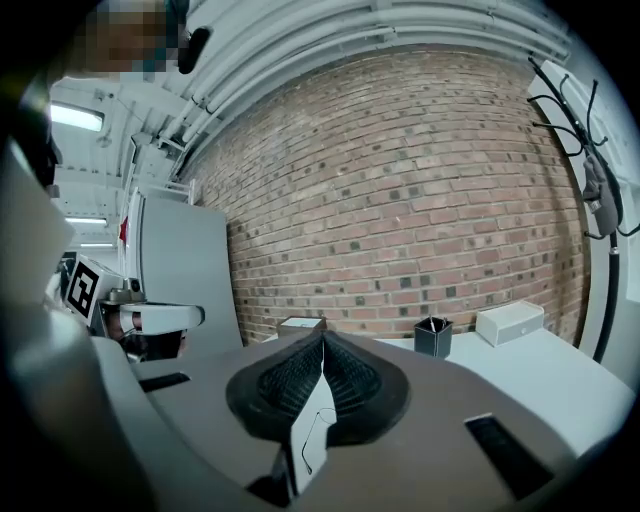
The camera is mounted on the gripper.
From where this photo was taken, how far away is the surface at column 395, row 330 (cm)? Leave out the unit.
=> 56.4
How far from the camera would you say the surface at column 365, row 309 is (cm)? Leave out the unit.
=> 61.4
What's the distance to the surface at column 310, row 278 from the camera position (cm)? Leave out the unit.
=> 71.3
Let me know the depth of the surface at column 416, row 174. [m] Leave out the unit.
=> 0.519
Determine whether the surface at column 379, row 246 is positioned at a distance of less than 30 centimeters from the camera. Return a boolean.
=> false
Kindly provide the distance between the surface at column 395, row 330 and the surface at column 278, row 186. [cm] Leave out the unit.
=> 92.1
